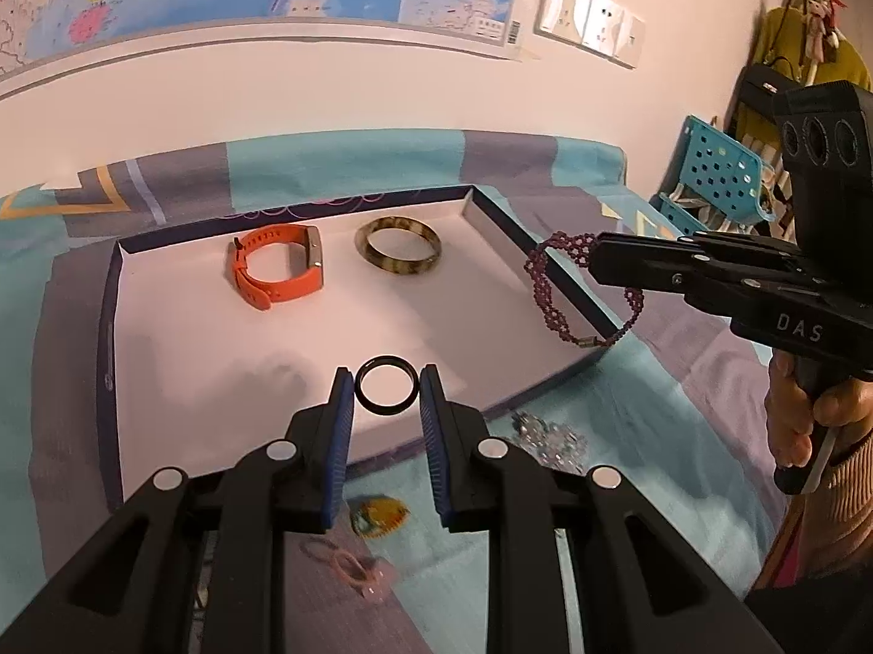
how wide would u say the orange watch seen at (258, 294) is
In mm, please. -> approximately 60 mm
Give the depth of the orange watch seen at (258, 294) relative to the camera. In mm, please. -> approximately 218 mm
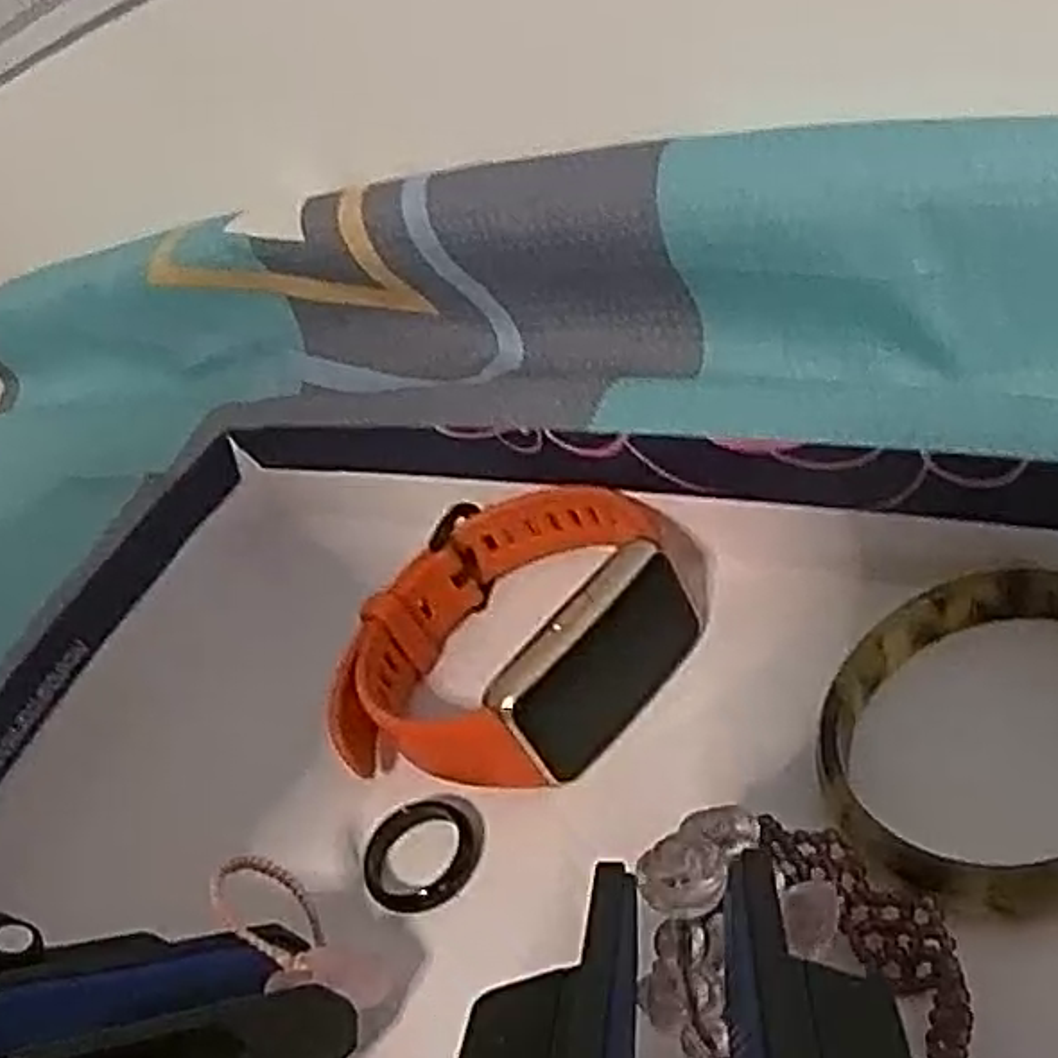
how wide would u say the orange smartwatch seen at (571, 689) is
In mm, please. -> approximately 66 mm
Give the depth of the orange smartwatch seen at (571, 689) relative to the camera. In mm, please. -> approximately 185 mm
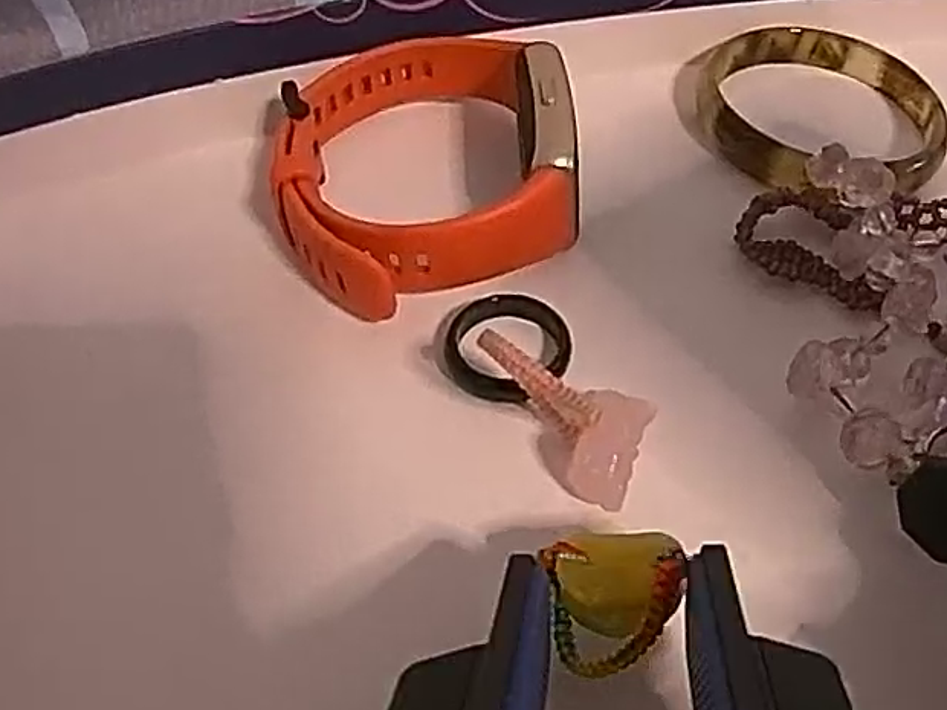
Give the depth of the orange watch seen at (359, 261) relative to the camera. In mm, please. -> approximately 158 mm
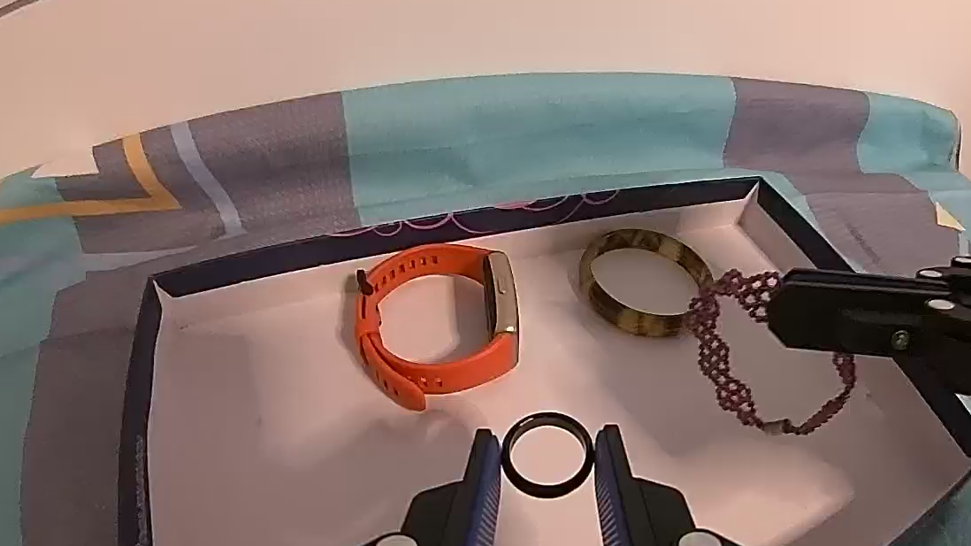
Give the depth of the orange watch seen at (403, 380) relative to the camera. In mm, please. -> approximately 173 mm
